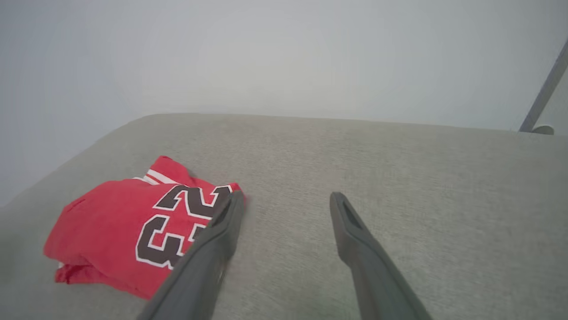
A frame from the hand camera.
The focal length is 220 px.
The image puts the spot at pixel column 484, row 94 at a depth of 43 cm.
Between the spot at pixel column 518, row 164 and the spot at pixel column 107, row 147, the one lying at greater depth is the spot at pixel column 107, row 147.
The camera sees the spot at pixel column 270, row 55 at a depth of 54 cm.
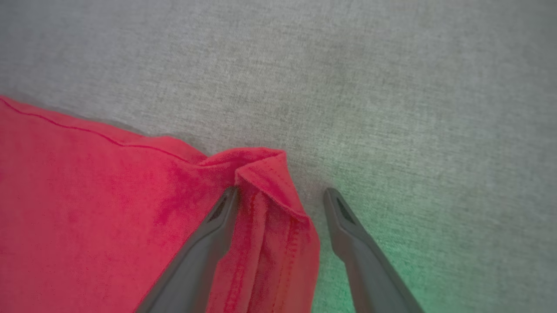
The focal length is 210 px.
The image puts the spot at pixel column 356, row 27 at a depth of 12 cm.
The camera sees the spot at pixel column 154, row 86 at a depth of 12 cm.
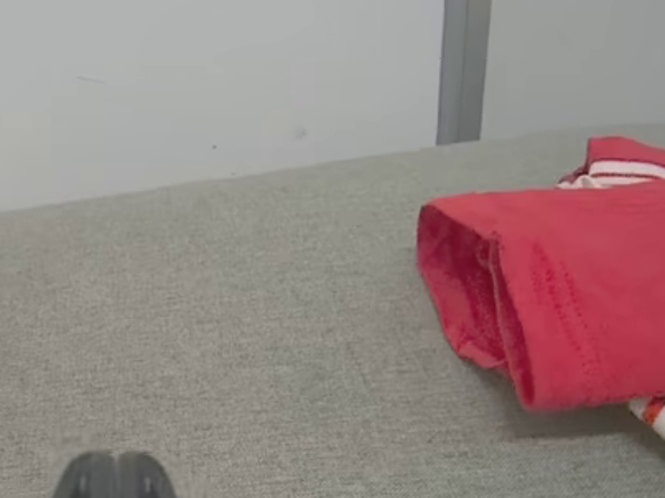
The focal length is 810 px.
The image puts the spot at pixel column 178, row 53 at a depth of 59 cm.
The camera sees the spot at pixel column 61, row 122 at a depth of 58 cm.
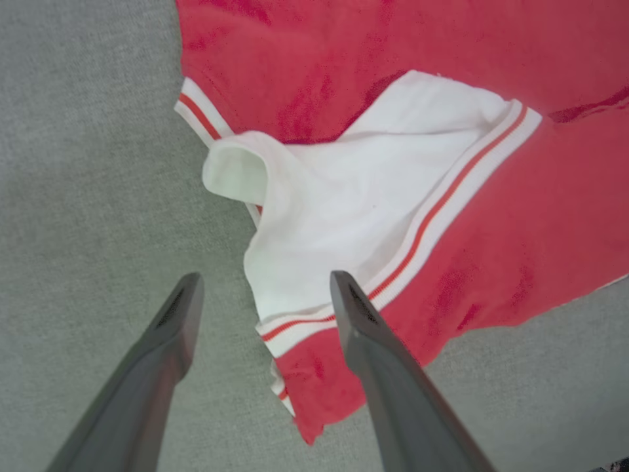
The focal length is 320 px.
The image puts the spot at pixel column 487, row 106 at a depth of 19 cm.
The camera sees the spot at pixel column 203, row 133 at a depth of 16 cm.
